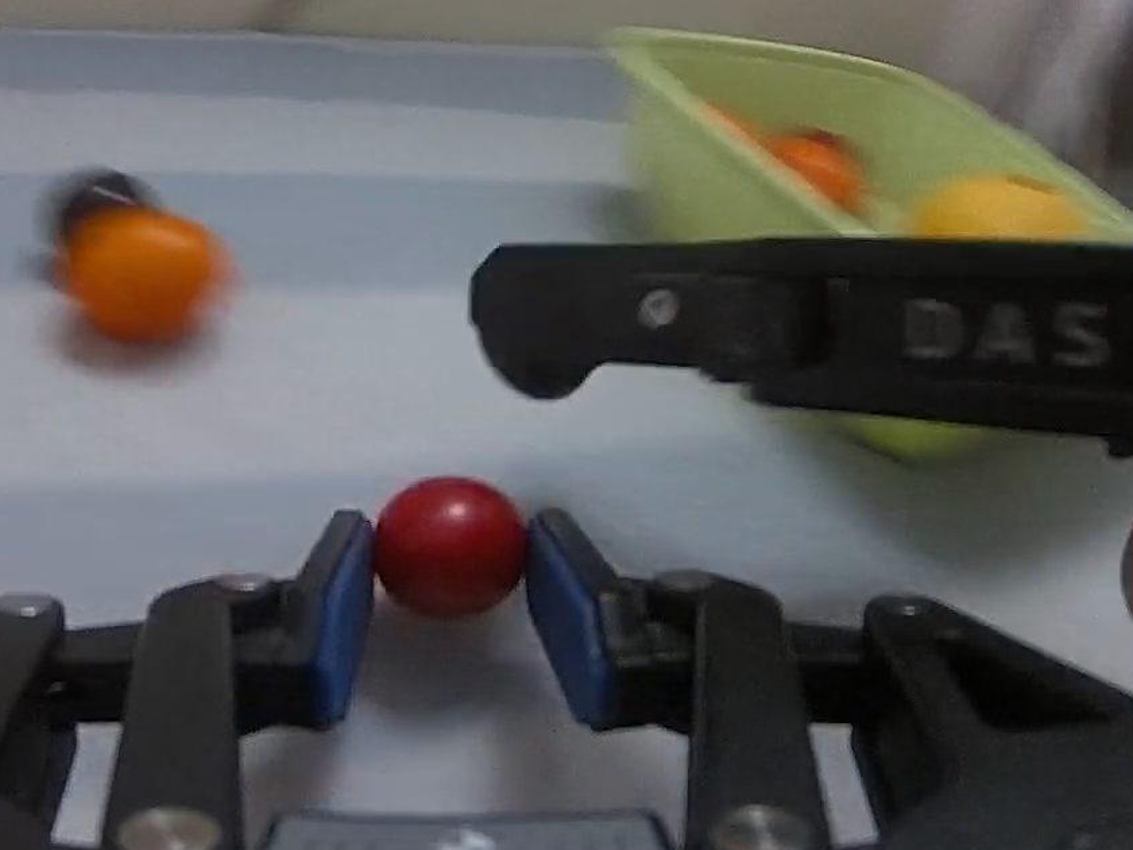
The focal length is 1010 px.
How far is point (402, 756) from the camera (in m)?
0.149
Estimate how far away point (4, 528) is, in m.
0.163
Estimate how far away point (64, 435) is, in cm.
18.5
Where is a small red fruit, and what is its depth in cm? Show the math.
Position in the image: (451, 547)
Edges: (450, 476), (450, 619)
Size in the image = 619 - 476 = 143 px
Physical size ≈ 2.1 cm
Depth = focal length × physical size / size in the image = 1010 × 2.1 / 143 = 14.8 cm
